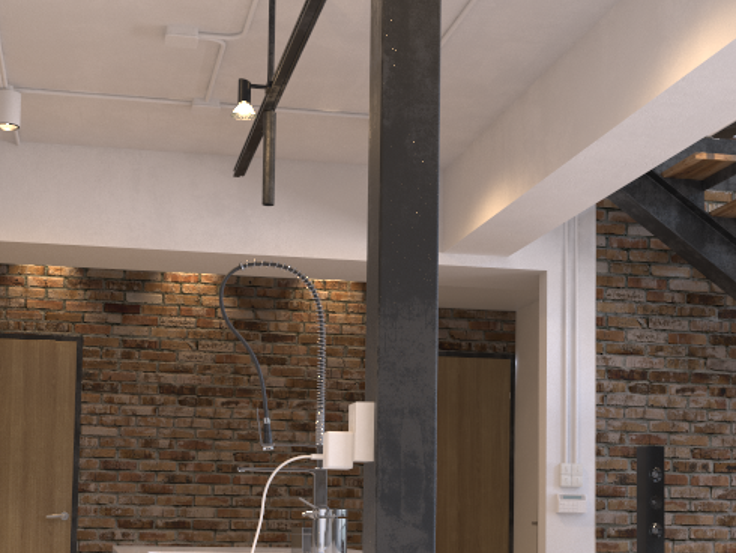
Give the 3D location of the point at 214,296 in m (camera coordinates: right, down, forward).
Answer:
(-0.99, 0.13, 8.58)

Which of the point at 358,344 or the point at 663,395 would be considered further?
the point at 358,344

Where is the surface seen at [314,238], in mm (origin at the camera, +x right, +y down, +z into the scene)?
(-277, -194, 6976)

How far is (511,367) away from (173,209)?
300 centimetres

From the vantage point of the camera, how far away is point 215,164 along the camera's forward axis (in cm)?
693

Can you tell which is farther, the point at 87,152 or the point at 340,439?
the point at 87,152

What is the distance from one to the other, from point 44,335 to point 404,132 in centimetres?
648

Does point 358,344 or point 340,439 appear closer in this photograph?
point 340,439

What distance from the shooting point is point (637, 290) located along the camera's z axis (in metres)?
7.29

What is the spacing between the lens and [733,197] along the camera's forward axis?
7.51 m

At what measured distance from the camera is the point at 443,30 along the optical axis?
5191mm

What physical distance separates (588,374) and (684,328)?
619mm

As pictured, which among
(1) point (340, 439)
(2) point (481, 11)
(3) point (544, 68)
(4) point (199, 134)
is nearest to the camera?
(1) point (340, 439)

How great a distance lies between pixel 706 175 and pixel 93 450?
404cm

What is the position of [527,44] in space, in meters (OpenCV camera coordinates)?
(0.62, -0.90, 5.32)

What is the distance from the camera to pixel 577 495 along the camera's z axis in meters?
7.00

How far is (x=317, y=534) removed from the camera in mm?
3370

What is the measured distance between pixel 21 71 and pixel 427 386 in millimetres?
4012

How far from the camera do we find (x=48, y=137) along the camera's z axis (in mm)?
6670

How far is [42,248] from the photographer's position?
6816 mm

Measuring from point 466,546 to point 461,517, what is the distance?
0.19 m

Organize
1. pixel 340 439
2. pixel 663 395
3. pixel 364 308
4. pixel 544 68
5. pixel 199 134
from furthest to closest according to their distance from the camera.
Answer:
pixel 364 308, pixel 663 395, pixel 199 134, pixel 544 68, pixel 340 439

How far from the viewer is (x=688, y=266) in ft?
24.2
